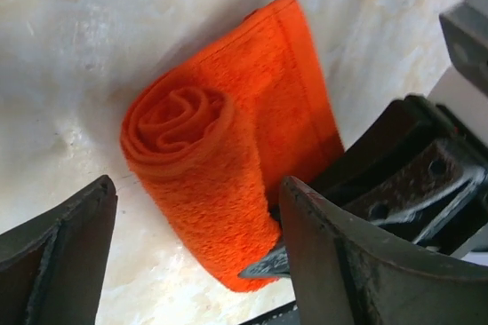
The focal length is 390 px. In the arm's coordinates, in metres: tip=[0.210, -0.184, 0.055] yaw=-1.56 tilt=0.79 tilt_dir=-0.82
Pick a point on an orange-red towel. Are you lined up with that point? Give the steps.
Orange-red towel: pixel (230, 127)
Going straight down, the gripper lands at: (186, 179)
Offset right in the picture ~ 0.021 m
Offset up in the picture ~ 0.019 m
Picture right, in the arm's axes = (cos(yaw), sin(yaw)) = (cos(-1.56), sin(-1.56)) = (0.011, -1.000)
Picture up, in the arm's axes = (-sin(yaw), cos(yaw)) = (1.000, 0.011)
Move = offset right * picture right + offset up * picture up = 0.021 * (0.011, -1.000) + 0.019 * (1.000, 0.011) = (0.019, -0.021) m
Target = tip + move = (0.210, -0.184) + (0.019, -0.021) = (0.229, -0.205) m
Distance to move = sqrt(0.019**2 + (-0.021)**2) = 0.028 m
Lined up (within 0.02 m)? 0.028 >= 0.02, so no
